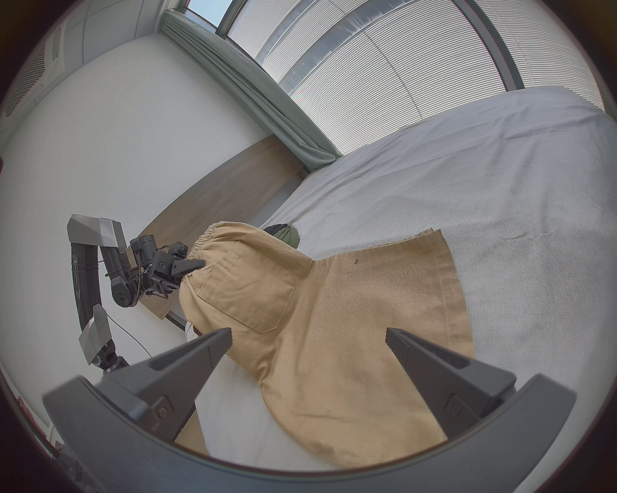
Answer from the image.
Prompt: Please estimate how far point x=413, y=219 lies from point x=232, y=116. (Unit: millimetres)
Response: 1501 mm

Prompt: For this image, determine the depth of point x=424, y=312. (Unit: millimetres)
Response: 147 mm

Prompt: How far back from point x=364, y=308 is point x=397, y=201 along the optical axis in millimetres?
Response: 112 mm

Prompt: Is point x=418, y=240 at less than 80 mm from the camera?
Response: No

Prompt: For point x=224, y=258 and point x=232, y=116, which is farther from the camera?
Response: Point x=232, y=116

